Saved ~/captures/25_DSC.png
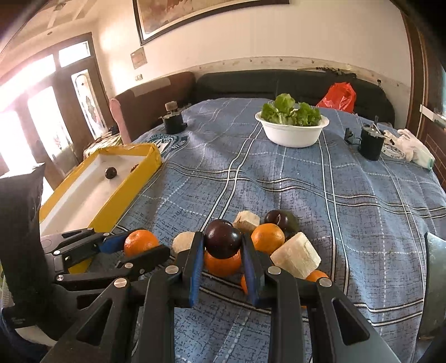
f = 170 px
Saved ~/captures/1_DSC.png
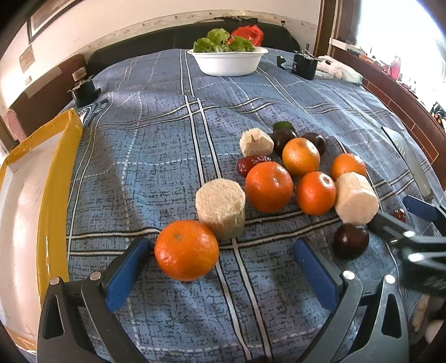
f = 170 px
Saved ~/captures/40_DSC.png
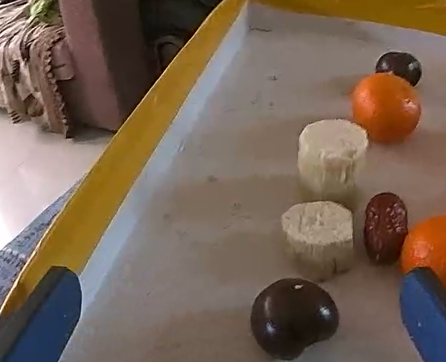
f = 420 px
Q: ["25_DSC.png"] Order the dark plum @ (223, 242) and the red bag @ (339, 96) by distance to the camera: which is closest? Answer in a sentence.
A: Between the dark plum @ (223, 242) and the red bag @ (339, 96), the one more in the foreground is the dark plum.
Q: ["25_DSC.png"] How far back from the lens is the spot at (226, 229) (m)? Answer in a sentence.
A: The spot at (226, 229) has a depth from the camera of 0.112 m.
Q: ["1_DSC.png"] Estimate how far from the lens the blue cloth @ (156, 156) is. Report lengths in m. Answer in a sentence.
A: The camera is separated from the blue cloth @ (156, 156) by 0.158 m.
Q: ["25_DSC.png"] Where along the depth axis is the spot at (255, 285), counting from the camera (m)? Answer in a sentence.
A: The camera depth at the spot at (255, 285) is 0.068 m.
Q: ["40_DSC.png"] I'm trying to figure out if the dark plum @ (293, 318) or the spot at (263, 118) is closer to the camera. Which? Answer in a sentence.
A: Of the dark plum @ (293, 318) and the spot at (263, 118), the shallower in depth is the dark plum @ (293, 318).
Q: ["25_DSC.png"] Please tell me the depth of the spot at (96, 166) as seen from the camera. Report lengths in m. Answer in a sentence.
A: Measured from the camera, the spot at (96, 166) is 0.378 m away.
